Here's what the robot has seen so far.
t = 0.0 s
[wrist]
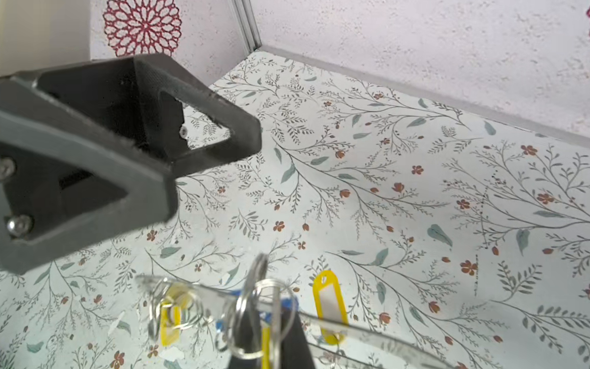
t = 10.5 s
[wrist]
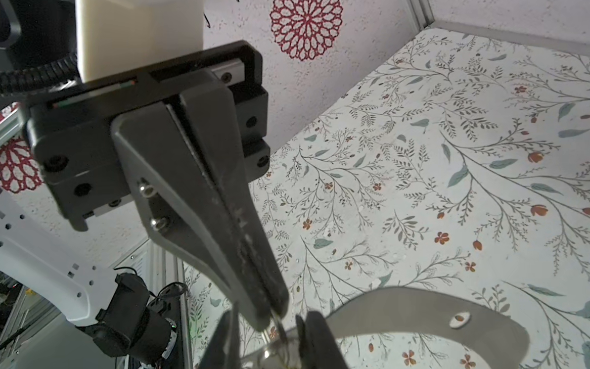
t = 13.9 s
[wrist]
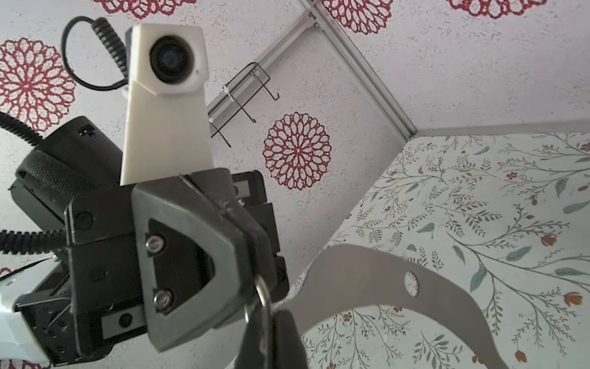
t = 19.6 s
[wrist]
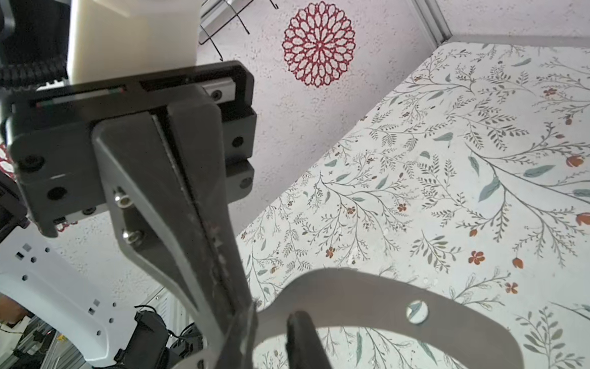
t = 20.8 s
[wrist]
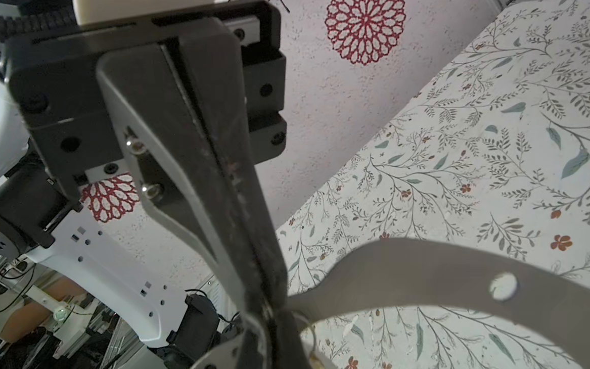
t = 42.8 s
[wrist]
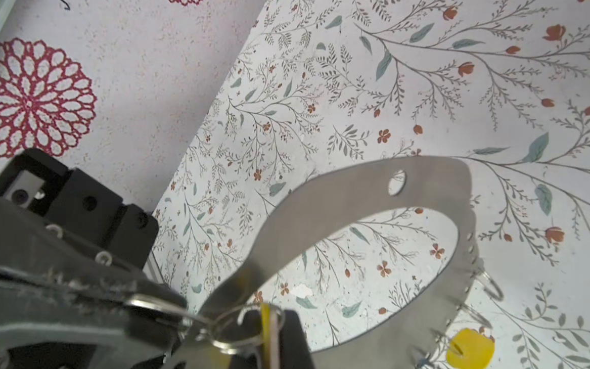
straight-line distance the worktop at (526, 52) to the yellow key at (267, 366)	363 mm
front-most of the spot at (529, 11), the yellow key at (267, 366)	the yellow key at (267, 366)
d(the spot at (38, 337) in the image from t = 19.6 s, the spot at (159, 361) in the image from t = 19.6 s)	860 mm
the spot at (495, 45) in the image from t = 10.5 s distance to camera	600 mm
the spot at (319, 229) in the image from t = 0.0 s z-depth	479 mm
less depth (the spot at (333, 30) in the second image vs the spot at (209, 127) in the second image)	the spot at (209, 127) in the second image
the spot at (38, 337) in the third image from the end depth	1066 mm
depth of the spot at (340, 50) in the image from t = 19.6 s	739 mm
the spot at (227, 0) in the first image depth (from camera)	777 mm
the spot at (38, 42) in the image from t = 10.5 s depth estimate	174 mm
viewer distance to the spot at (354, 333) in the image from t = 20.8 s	450 mm
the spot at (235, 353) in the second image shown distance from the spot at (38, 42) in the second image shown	194 mm
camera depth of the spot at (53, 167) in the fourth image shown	118 mm
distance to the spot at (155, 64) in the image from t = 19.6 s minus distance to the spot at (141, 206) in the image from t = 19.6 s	26 mm
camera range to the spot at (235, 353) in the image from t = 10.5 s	85 mm
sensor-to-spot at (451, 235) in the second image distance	437 mm
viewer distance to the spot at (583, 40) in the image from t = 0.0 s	430 mm
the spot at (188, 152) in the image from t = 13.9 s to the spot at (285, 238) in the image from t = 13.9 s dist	640 mm
